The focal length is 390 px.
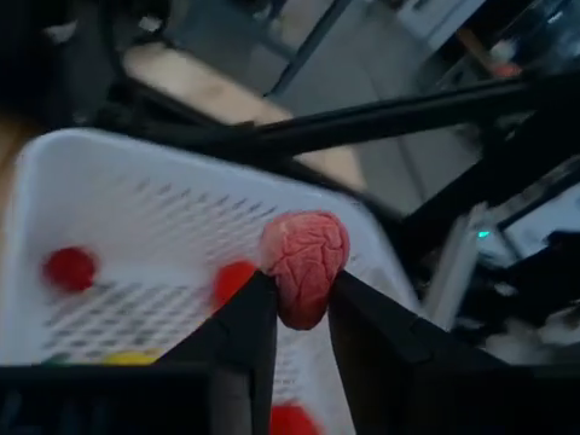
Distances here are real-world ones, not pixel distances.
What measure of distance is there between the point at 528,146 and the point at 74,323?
1.111ft

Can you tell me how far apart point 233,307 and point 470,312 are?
47.1 cm

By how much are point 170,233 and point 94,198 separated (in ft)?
0.165

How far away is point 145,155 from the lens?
0.591 ft

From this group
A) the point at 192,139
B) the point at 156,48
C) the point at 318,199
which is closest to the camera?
the point at 318,199

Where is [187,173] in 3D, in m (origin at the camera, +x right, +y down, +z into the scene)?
(-0.053, -0.023, 0.198)

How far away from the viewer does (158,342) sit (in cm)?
21.0

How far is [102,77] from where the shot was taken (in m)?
0.286

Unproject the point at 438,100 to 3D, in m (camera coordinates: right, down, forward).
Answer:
(0.102, -0.081, 0.278)

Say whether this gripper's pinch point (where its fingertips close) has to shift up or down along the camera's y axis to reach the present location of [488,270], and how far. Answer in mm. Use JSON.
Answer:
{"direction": "down", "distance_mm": 48}

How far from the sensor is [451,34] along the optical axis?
4.144 meters

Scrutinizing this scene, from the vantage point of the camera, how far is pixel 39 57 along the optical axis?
24.4cm

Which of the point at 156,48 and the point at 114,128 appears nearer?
the point at 114,128

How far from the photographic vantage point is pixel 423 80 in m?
4.176

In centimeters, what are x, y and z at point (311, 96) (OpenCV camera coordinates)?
(12.0, -71.4, 231.8)

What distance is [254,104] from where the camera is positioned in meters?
0.449

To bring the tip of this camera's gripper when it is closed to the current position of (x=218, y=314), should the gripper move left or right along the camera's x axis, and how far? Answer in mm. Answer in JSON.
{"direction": "left", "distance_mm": 17}

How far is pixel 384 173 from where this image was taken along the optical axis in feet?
7.434

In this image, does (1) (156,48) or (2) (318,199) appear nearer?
(2) (318,199)

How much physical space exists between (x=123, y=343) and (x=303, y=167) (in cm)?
24.2

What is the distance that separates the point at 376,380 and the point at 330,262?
0.033m

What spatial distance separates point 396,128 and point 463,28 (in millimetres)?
4696

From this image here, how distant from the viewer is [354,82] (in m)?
2.939

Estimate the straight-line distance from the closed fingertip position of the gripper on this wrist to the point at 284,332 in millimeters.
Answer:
171

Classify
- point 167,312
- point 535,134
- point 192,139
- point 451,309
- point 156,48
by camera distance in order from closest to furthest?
point 167,312
point 192,139
point 535,134
point 451,309
point 156,48

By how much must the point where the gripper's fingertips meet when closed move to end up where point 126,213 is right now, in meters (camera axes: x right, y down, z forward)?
(-0.090, -0.022, 0.092)

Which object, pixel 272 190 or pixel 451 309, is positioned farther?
pixel 451 309
